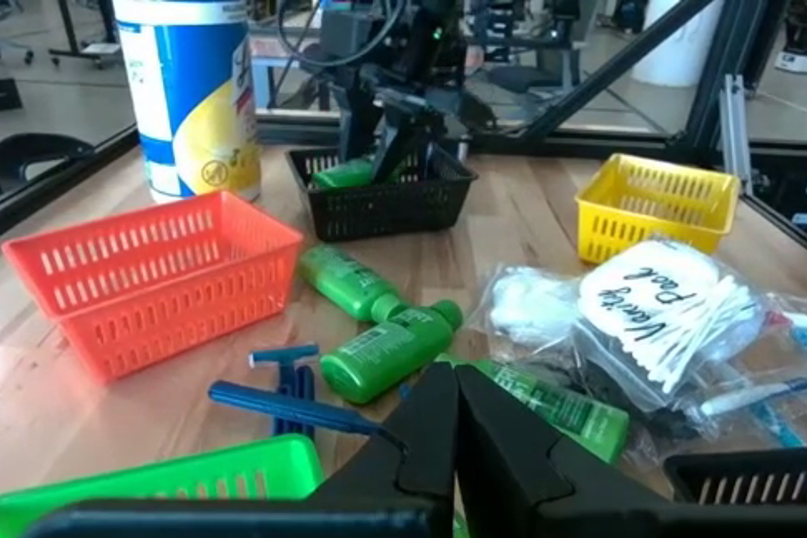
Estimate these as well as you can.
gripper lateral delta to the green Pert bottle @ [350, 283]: left by 4.8 cm
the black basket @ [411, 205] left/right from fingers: left by 0.4 cm
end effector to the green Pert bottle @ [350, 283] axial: 26.2 cm
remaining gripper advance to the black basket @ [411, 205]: 37.9 cm
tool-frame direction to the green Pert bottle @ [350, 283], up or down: down
